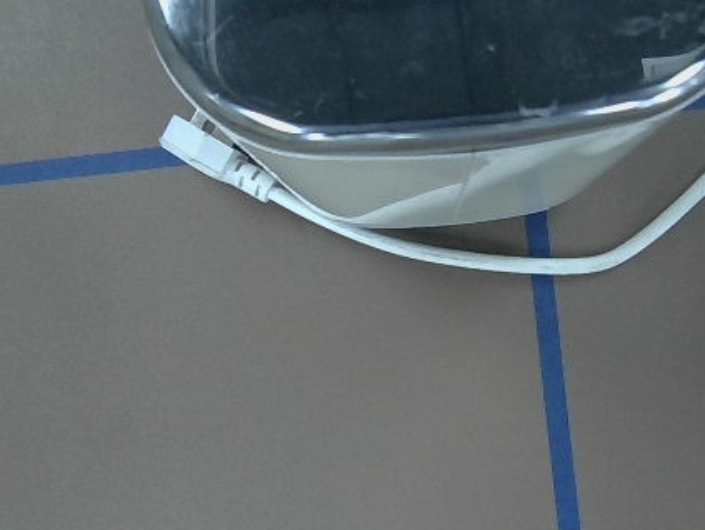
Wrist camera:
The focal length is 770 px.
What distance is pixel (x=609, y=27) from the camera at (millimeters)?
174 mm
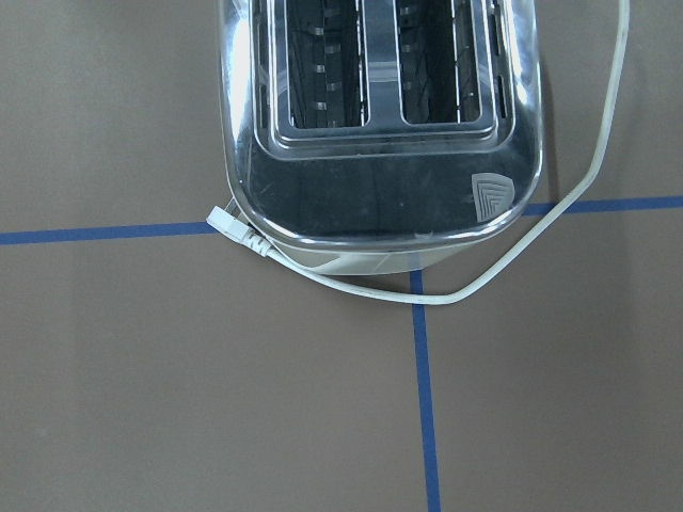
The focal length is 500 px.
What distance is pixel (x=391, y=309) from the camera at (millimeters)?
406 mm
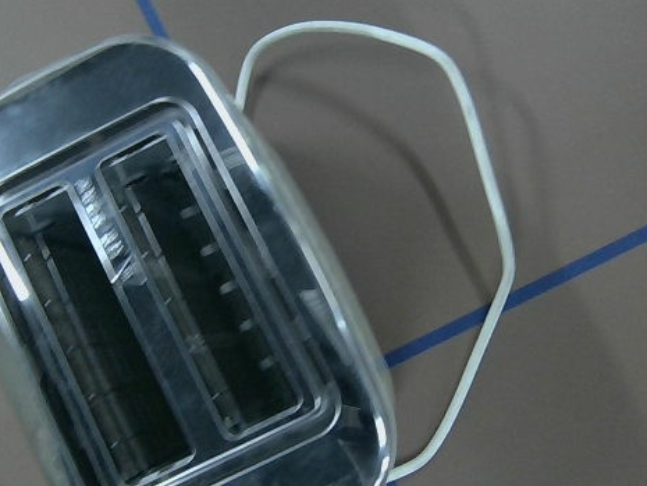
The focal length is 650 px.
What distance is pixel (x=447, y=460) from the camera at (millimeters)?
439 mm
